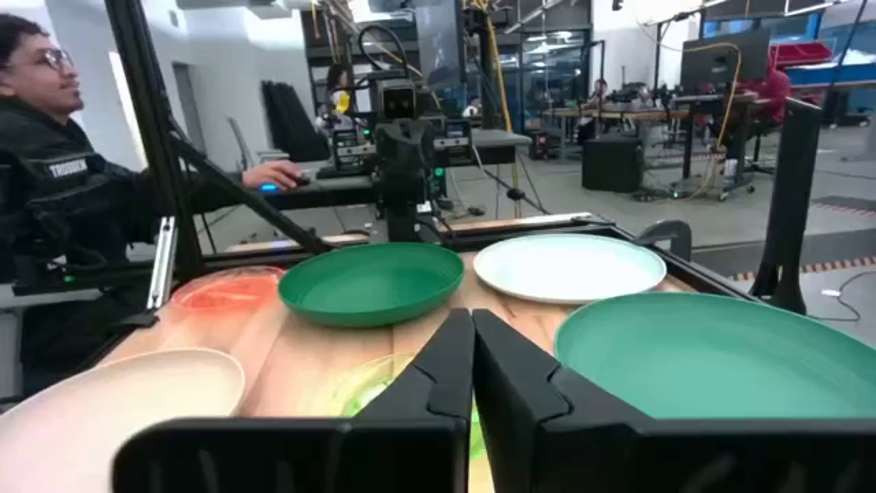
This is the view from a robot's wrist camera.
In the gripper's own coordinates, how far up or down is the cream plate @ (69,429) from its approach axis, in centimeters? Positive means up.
-21.7
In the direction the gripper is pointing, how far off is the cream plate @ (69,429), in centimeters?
19.9
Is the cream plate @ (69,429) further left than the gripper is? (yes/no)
yes
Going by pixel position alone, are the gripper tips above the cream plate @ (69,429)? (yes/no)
yes
